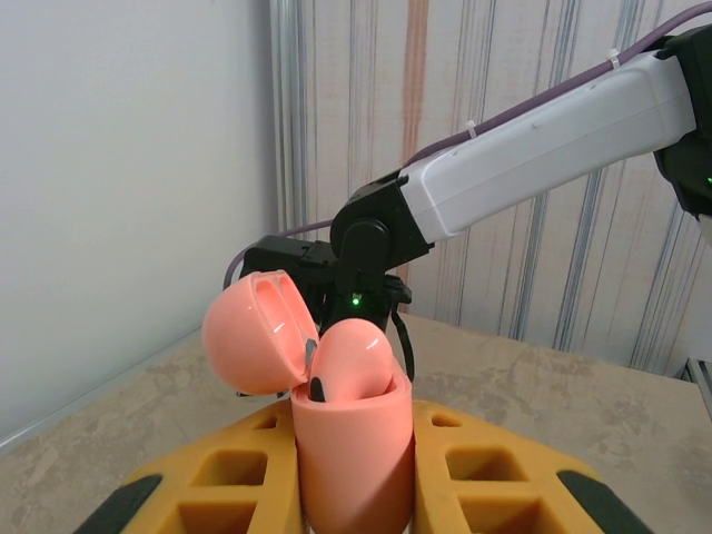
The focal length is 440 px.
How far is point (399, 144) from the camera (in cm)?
77.0
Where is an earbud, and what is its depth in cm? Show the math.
Position in the image: (354, 364)
Edge pixels: (313, 360), (395, 360)
Size in pixels = 395 - 313 = 82 px
Physical size ~ 1.5 cm
Depth = focal length * physical size / size in pixels = 440 * 1.5 / 82 = 8.0 cm
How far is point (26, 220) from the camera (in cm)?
53.3
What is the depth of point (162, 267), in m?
0.734
